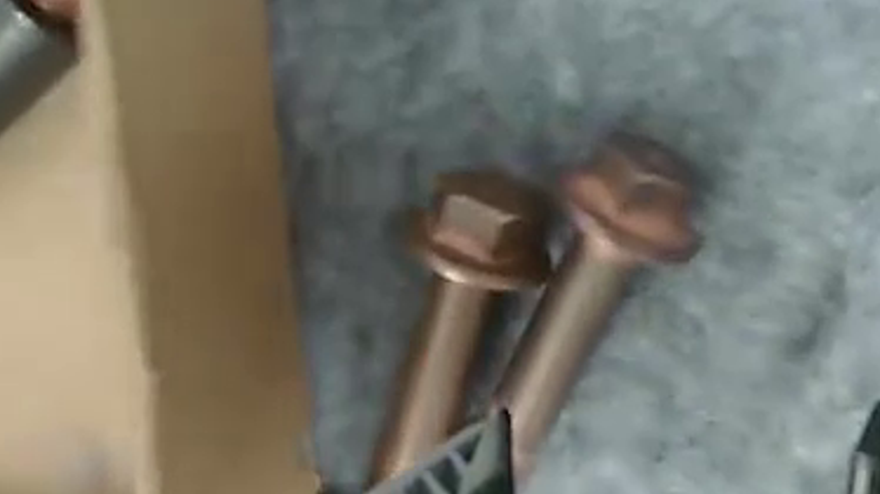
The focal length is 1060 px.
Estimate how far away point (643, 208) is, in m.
0.14
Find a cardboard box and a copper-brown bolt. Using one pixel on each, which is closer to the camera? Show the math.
Cardboard box: at (90, 401), depth ≈ 18.8 cm
Copper-brown bolt: at (629, 196), depth ≈ 13.9 cm
Comparison: 13.9 < 18.8
Closer: copper-brown bolt
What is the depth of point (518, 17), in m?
0.15
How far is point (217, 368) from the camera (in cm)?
14.9
